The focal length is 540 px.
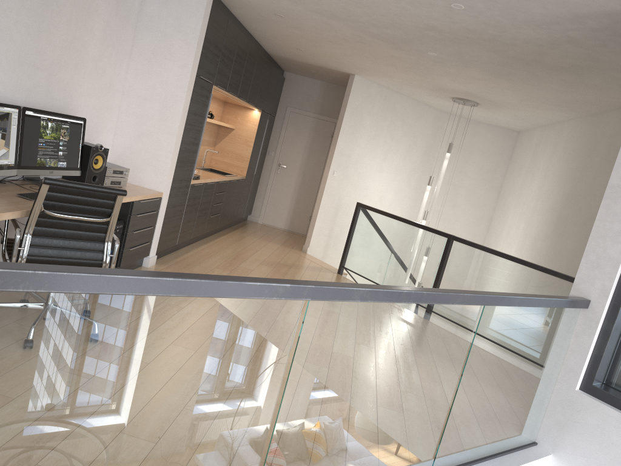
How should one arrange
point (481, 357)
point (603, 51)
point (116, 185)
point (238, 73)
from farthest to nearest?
1. point (238, 73)
2. point (116, 185)
3. point (603, 51)
4. point (481, 357)

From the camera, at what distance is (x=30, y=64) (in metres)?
3.68

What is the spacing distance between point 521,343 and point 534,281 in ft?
9.17

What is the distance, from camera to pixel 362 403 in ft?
6.59

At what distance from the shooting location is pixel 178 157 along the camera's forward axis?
17.3ft

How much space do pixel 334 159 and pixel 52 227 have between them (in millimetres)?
5259

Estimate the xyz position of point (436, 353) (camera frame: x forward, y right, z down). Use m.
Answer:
(2.22, 0.52, 0.50)

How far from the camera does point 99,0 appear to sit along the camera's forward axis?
14.0 feet

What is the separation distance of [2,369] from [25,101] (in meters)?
3.11

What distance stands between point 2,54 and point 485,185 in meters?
7.67

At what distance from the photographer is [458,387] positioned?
2.41 meters

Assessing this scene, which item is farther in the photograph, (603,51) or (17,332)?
(603,51)

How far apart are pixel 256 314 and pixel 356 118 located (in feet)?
22.0

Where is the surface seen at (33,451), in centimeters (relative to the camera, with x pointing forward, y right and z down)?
(128, -66, 52)

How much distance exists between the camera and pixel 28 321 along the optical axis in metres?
1.19

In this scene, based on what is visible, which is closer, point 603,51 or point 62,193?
point 62,193

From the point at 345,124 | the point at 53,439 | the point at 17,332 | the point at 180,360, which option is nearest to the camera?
the point at 17,332

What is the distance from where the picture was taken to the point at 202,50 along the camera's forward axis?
16.8ft

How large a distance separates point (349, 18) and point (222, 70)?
172cm

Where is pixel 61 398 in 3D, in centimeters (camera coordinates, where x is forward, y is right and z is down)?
(128, -59, 39)

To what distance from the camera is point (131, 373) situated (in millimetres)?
1381

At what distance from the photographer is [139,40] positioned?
4.99m

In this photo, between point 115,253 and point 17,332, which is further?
point 115,253
